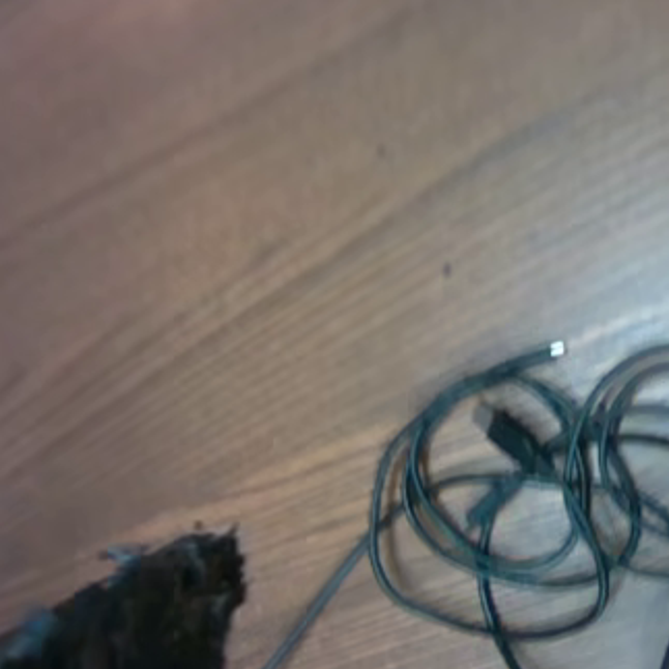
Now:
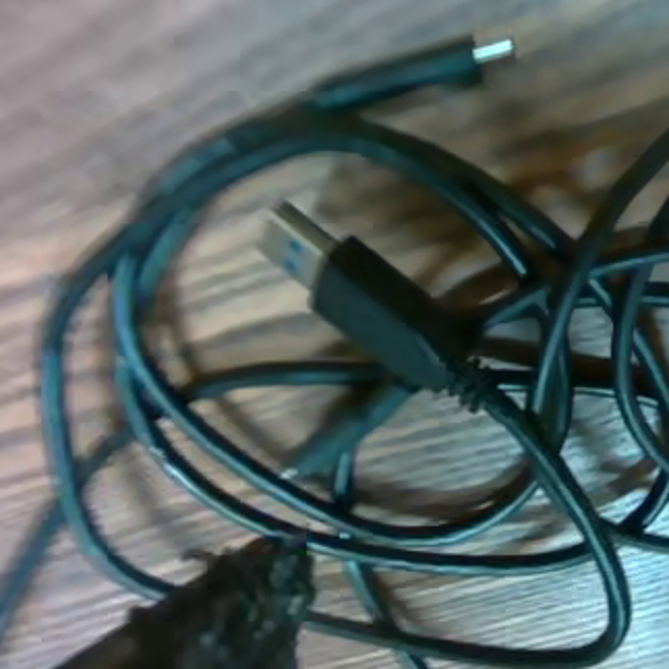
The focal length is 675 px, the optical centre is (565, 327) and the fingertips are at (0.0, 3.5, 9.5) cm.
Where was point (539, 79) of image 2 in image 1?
[574, 362]
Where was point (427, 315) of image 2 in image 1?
[526, 437]
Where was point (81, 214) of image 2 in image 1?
[402, 418]
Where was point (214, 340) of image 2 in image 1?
[439, 472]
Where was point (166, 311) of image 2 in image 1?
[425, 456]
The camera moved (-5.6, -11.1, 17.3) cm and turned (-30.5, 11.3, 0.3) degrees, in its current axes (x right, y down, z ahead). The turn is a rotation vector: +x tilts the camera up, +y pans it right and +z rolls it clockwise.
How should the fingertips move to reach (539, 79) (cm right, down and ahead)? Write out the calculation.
Match in image 1: (574, 362)
Lens distortion: small
Without the rotation = (574, 362) rotated by (30.5, -11.3, -0.3) degrees = (428, -29)
Parallax in x = 428 - 539 = -111 px
Pixels from centre = 428 - 565 = -137 px
Depth = (focal length * move right - pixels from centre * move ahead) / parallax = (675 * (-5.6) - (-137) * 17.3) / (-111) = (-3780 - (-2370.1)) / (-111) = -1409.9 / (-111) = 12.7 cm
Right of the camera = (x - centre x) * depth / focal length = (539 - 565) * 12.7 / 675 = -0.5 cm
Down from the camera = (y - centre y) * depth / focal length = (79 - 327) * 12.7 / 675 = -4.7 cm
From the fingertips = (right, down, depth) - fingertips = (-0.5, -4.7, 12.7) - (0.0, 3.5, 9.5) = (-0.5, -8.2, 3.2) cm
Is that point where the fingertips would close? no
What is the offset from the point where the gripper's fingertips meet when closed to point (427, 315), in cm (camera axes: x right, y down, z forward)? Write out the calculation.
Match in image 1: (526, 437)
Lens distortion: small
Without the rotation = (526, 437) rotated by (30.5, -11.3, -0.3) degrees = (379, 61)
Parallax in y = 61 - 315 = -254 px
Pixels from centre = 61 - 327 = -266 px
Depth = (focal length * move down - pixels from centre * move ahead) / parallax = (675 * (-11.1) - (-266) * 17.3) / (-254) = (-7492.5 - (-4601.8)) / (-254) = -2890.7 / (-254) = 11.4 cm
Right of the camera = (x - centre x) * depth / focal length = (427 - 565) * 11.4 / 675 = -2.3 cm
Down from the camera = (y - centre y) * depth / focal length = (315 - 327) * 11.4 / 675 = -0.2 cm
From the fingertips = (right, down, depth) - fingertips = (-2.3, -0.2, 11.4) - (0.0, 3.5, 9.5) = (-2.3, -3.7, 1.9) cm
Is that point where the fingertips would close? no
